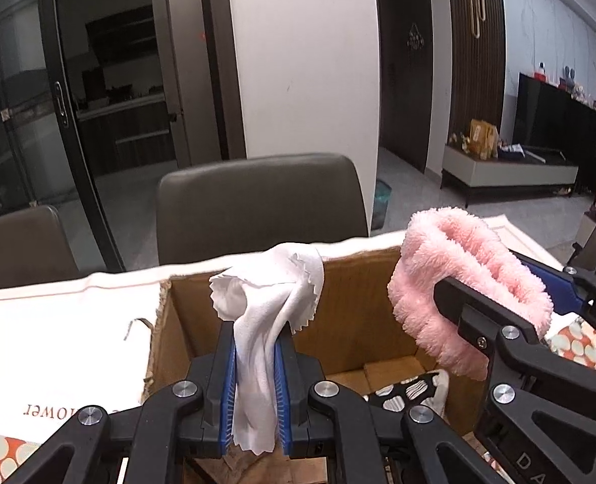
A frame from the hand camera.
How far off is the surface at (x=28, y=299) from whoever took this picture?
37.2 cm
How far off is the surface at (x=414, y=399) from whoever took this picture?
22.1 cm
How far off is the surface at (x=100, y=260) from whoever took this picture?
143.8 cm
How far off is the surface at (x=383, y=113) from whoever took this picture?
325.7 cm
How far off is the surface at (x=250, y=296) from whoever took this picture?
10.5 cm
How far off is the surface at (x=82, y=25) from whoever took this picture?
200.5 cm
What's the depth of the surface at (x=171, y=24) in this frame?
103.3 cm
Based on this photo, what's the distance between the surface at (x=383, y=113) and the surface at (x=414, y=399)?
354.6 cm
